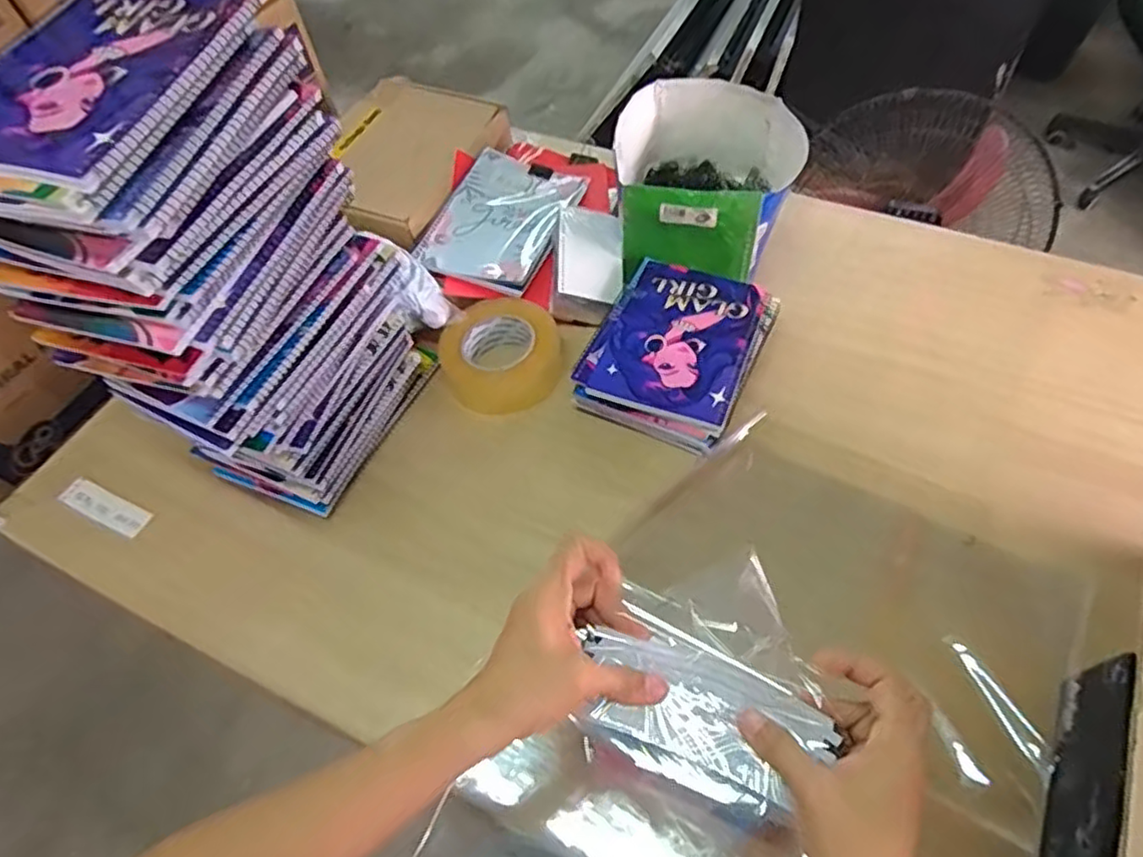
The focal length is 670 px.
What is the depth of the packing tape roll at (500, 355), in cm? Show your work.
Edge pixels: (437, 355), (563, 355)
Real size ≈ 14.1 cm
Size in the image = 563 − 437 = 126 px
Distance from the camera = focal length × real size ÷ size in the image = 670 × 14.1 ÷ 126 = 75.0 cm
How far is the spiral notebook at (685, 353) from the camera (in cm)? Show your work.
Edge pixels: (705, 272), (640, 414)
Real size ≈ 17.3 cm
Size in the image = √((705 − 640)² + (414 − 272)²) = 156 px
Distance from the camera = focal length × real size ÷ size in the image = 670 × 17.3 ÷ 156 = 74.3 cm
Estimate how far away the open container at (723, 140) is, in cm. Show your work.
Edge pixels: (713, 79), (714, 275)
Real size ≈ 24.1 cm
Size in the image = √((714 − 713)² + (275 − 79)²) = 196 px
Distance from the camera = focal length × real size ÷ size in the image = 670 × 24.1 ÷ 196 = 82.4 cm
